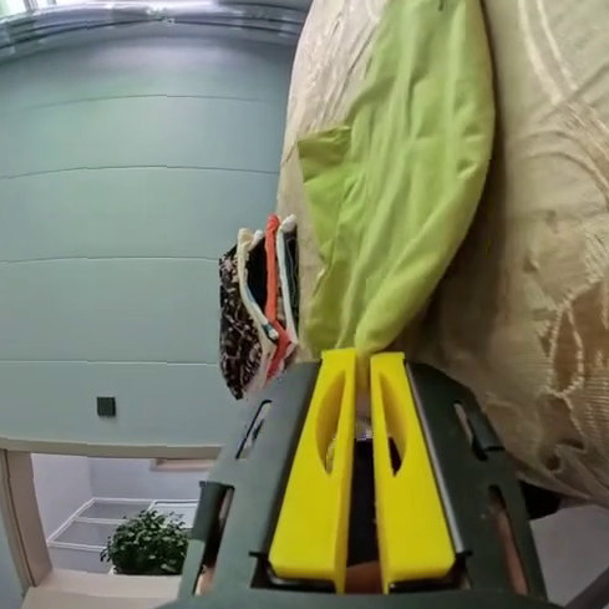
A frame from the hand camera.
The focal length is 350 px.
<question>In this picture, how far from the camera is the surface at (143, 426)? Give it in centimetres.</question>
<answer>That's 176.2cm.</answer>
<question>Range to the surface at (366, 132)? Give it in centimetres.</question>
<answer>Around 41.2cm.</answer>
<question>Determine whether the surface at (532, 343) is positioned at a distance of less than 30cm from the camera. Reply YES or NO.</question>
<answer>YES</answer>
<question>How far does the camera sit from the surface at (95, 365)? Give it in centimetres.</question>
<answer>Close to 177.3cm.</answer>
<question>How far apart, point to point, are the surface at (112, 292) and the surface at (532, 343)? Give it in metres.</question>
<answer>About 2.098m.</answer>
